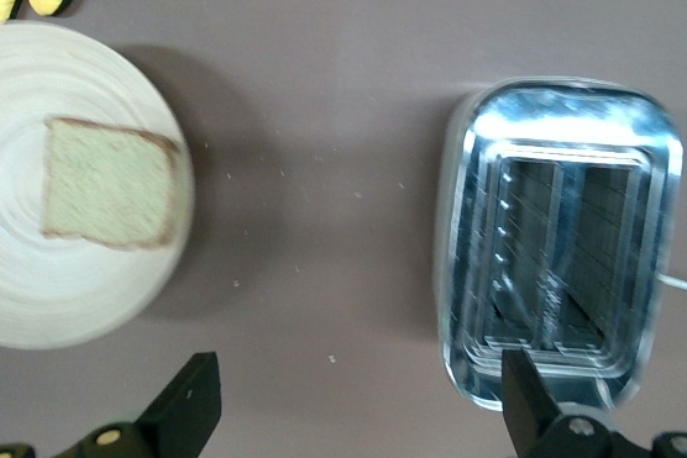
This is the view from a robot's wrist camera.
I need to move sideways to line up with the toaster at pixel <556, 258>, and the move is 0.130 metres right.
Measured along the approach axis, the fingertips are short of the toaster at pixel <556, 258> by 0.176 metres.
